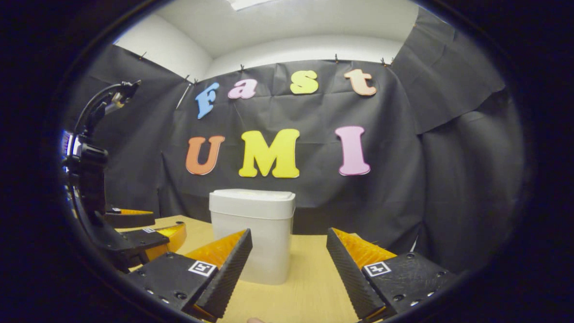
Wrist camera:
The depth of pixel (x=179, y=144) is 99.3 cm.
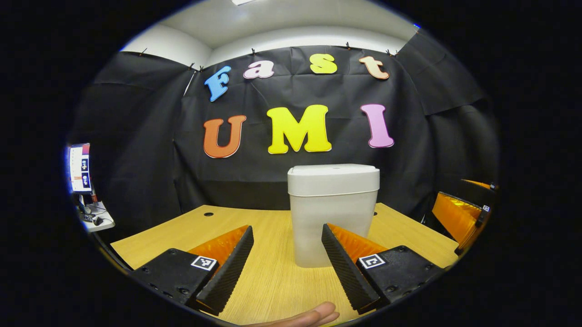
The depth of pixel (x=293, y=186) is 25.3 cm.
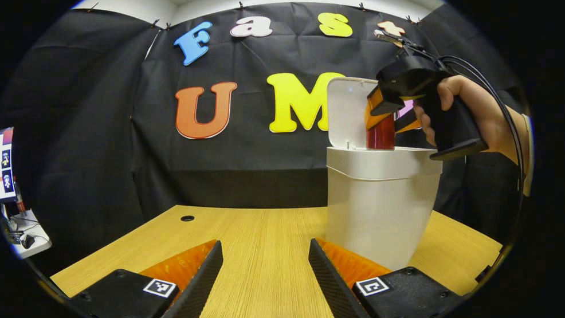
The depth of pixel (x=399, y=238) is 24.4 cm.
